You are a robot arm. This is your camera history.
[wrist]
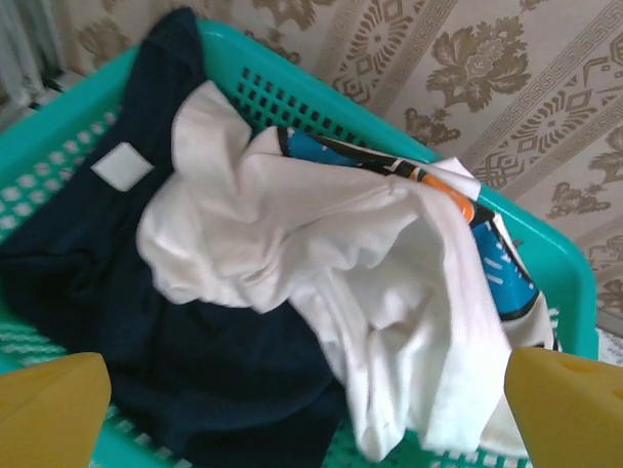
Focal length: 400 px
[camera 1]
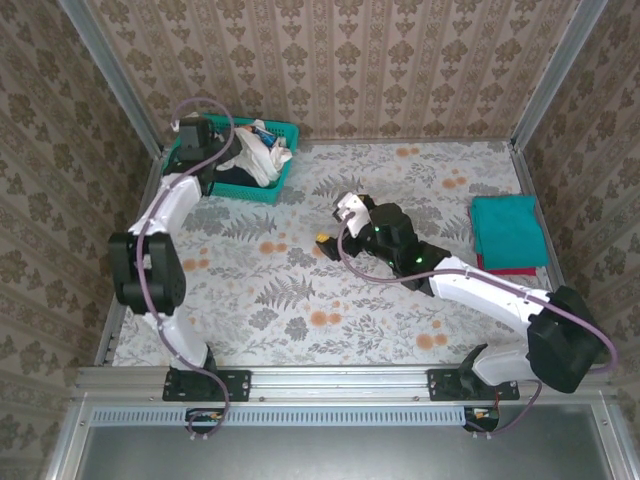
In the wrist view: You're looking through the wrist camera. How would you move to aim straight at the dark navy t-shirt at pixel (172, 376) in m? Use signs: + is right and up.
(-0.069, -0.095)
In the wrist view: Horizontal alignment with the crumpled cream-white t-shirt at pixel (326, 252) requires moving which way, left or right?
right
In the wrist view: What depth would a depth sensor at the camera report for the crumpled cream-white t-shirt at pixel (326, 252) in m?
0.208
